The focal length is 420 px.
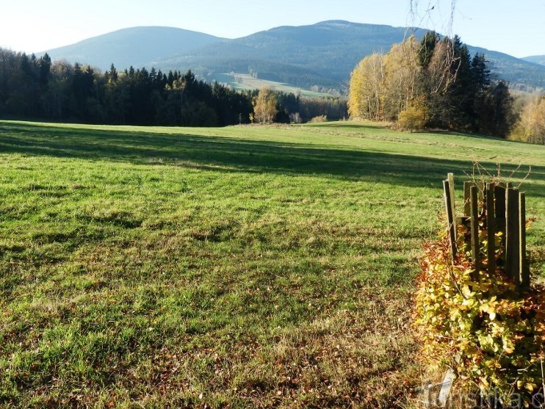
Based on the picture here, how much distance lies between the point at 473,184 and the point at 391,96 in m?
65.4

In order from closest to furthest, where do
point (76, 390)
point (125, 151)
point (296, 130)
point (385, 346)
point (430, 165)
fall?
point (76, 390), point (385, 346), point (125, 151), point (430, 165), point (296, 130)

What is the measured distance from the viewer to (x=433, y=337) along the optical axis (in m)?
4.76

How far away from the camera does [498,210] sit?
4456 mm

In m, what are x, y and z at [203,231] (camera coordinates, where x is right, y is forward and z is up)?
(-1.93, 11.66, -0.75)

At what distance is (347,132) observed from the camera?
61391mm

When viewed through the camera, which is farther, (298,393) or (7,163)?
(7,163)

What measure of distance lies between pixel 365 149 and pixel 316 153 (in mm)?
7678

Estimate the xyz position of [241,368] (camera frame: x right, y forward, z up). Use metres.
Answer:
(-0.42, 5.65, -2.21)

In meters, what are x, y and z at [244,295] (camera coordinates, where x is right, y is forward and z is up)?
(-0.55, 8.14, -1.76)

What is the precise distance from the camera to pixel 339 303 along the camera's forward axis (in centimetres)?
817

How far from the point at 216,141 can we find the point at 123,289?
27446 mm

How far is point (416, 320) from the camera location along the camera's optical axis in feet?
16.3

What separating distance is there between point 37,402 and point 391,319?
5.54 meters

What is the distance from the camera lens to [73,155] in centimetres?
2126

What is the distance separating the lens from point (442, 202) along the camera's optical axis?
54.9 feet

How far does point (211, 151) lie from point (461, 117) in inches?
2500

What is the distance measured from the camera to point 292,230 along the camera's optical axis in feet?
41.1

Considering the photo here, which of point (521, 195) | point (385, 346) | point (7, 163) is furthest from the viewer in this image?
point (7, 163)

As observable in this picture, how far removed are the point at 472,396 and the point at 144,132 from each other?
3709 cm

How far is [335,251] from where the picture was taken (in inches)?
441

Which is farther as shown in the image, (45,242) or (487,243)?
(45,242)

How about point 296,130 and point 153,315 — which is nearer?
point 153,315
